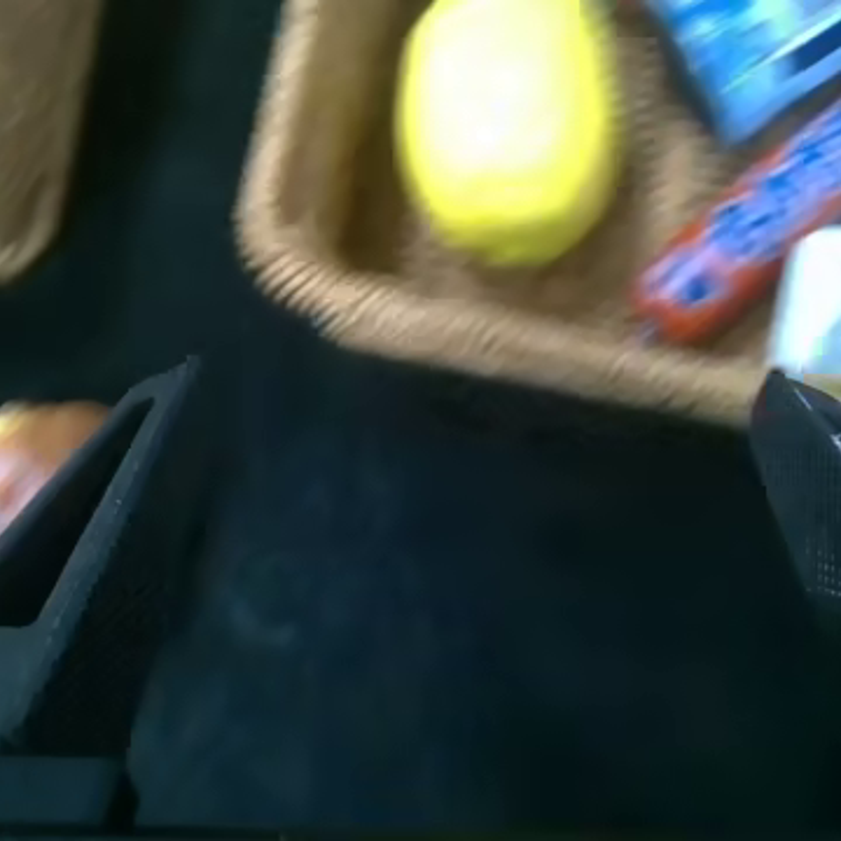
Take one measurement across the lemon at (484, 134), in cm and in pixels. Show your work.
True size ≈ 6.2 cm
Edges: (393, 134), (624, 134)
Size in the image = 624 − 393 = 231 px
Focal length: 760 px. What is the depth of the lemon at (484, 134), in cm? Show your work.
Depth = focal length × true size ÷ size in the image = 760 × 6.2 ÷ 231 = 20.4 cm
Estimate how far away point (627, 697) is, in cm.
24.6
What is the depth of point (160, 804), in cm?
25.7
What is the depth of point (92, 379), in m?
0.265
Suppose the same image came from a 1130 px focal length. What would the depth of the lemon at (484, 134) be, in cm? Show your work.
Depth = focal length × true size ÷ size in the image = 1130 × 6.2 ÷ 231 = 30.3 cm
